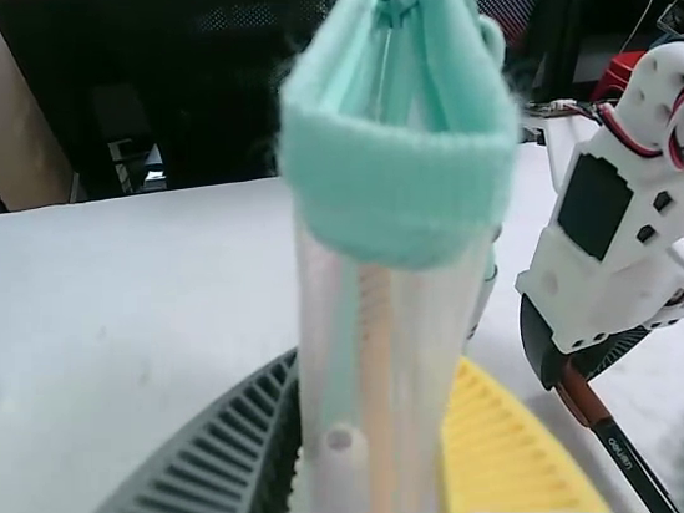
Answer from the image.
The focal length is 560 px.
Find the real distance, not the image one, between point 109,351 and the pen at 613,440. Round it. Tell me briefly.
Answer:
The distance is about 27 centimeters.
At what distance from the camera does point 49,6 appear? Round it. Tell me briefly.
Answer:
Maybe 133 centimeters.
Is the pen at 613,440 set back farther from the camera than point 167,161? Write 1 for yes and 0 for no.
Answer:
0
